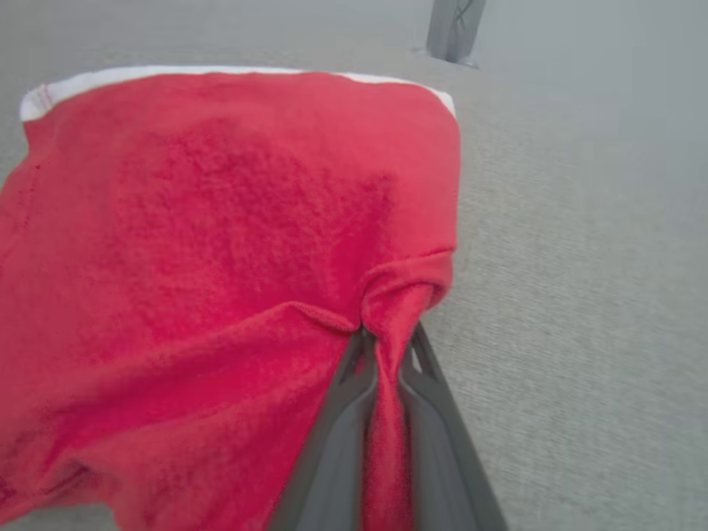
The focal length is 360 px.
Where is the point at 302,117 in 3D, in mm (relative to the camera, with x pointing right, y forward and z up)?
(-16, 121, 47)

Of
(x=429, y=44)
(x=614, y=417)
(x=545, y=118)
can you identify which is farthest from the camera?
(x=429, y=44)

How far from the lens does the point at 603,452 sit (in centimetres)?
12.9

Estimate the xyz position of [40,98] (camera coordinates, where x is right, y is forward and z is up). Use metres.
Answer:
(-0.122, 0.151, 0.065)

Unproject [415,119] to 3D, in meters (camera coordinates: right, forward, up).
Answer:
(0.020, 0.122, 0.048)

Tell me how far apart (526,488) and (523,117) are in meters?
0.248

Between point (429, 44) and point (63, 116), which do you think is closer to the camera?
point (63, 116)

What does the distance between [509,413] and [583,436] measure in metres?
0.031

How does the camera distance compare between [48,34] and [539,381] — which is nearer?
[539,381]

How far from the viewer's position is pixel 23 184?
0.449 ft

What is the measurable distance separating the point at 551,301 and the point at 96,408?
180 millimetres

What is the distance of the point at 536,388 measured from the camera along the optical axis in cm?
14.3

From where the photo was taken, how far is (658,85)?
0.501m

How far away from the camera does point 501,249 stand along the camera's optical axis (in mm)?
185

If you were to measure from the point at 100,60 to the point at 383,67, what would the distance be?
201 mm

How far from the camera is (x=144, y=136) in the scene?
0.416 ft

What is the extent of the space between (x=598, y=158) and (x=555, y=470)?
0.214 m

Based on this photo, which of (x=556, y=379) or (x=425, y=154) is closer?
(x=425, y=154)

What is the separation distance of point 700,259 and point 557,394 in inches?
5.40

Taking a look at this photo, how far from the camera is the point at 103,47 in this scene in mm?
284

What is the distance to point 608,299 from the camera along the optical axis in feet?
0.560

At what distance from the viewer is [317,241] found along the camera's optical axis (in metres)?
0.114

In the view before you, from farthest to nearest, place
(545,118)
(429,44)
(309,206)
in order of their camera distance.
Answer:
(429,44) > (545,118) > (309,206)
